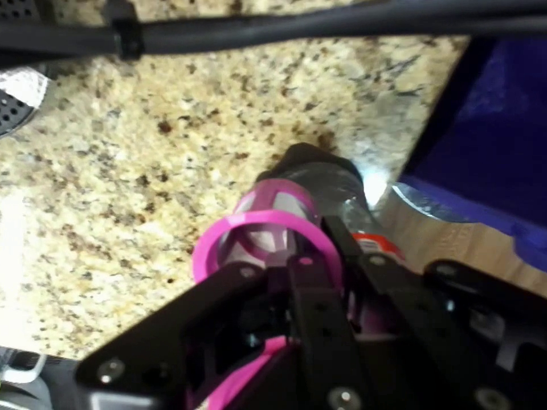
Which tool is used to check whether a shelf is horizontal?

A spirit level

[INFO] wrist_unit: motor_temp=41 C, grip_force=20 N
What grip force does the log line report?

20 N

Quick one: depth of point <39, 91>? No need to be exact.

22 cm

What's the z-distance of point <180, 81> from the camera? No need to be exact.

26 cm

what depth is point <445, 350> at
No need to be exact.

9 cm

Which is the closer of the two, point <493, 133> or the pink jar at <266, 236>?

The pink jar at <266, 236>

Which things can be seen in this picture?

A black gripper, a pink-rimmed container, a clear bottle-like object, a black cable, a dark blue plastic item and part of a grey perforated object on a speckled countertop.

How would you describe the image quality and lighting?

Slightly soft, with bright glare in places

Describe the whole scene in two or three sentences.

A black mechanical gripper reaches in from the bottom over a speckled beige stone countertop, close to a pink-rimmed container and a clear bottle-like object with a dark end. A black cable crosses the top, and a dark blue plastic item sits at the right above a wood-look surface. Part of a grey perforated object shows at the upper left.

